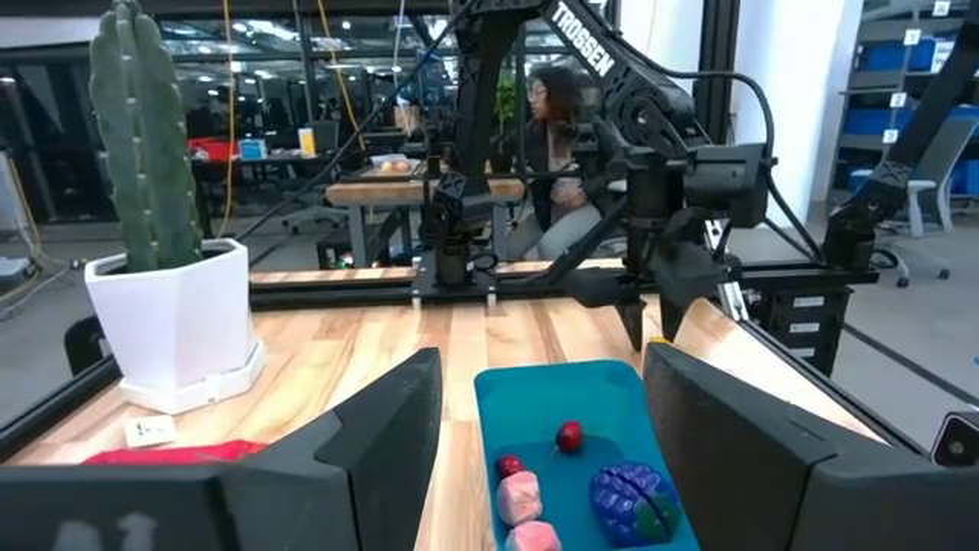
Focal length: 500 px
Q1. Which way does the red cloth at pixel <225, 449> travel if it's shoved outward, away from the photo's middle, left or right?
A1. left

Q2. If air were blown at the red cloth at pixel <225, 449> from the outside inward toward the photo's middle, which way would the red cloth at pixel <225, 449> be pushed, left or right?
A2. right

